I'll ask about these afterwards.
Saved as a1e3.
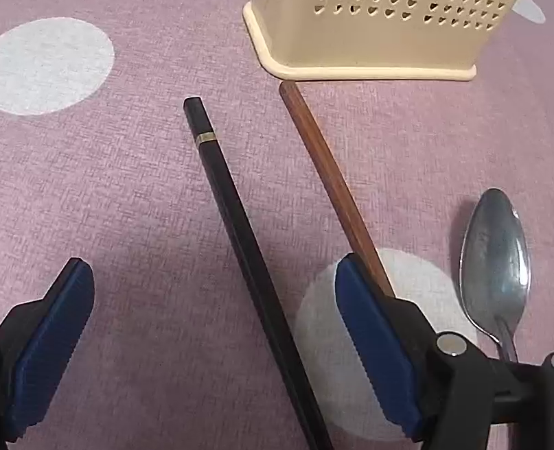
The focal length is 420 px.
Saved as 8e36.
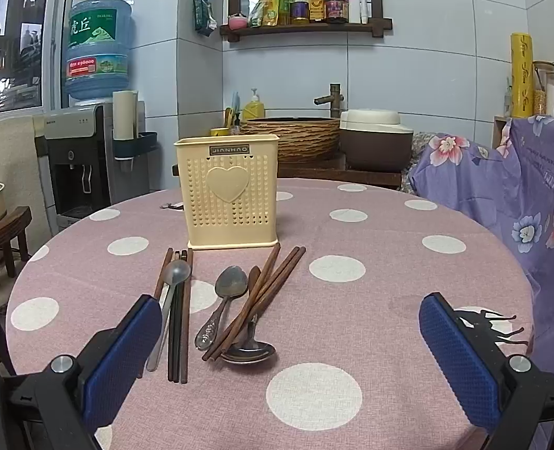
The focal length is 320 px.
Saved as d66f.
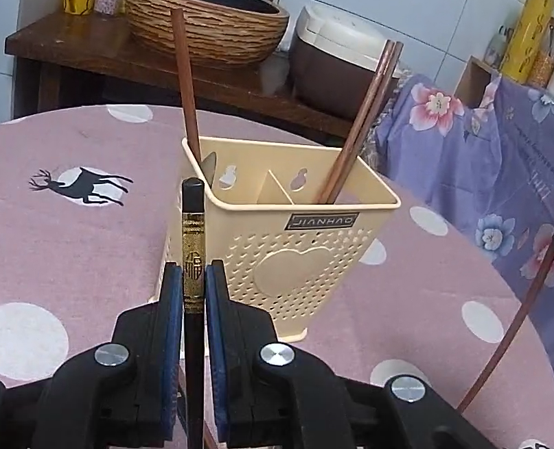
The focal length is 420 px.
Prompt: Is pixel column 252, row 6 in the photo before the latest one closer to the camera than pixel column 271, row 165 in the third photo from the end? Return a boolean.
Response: False

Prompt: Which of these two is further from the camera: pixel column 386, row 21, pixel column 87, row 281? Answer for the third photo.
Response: Pixel column 386, row 21

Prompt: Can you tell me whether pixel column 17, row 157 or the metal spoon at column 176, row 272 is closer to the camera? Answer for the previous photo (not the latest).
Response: The metal spoon at column 176, row 272

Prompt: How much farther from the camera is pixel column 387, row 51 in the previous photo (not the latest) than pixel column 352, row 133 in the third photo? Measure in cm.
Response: 87.0 cm

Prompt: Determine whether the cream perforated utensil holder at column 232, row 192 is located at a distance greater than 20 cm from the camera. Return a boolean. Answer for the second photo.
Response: True

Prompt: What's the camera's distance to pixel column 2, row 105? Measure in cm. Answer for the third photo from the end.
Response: 14.6 cm

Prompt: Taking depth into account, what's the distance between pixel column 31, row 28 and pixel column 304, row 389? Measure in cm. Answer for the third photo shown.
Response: 96.3 cm

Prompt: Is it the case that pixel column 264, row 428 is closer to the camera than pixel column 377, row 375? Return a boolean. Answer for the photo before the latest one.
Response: True

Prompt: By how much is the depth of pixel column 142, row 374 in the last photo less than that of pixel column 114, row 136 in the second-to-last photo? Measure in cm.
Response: 89.5 cm

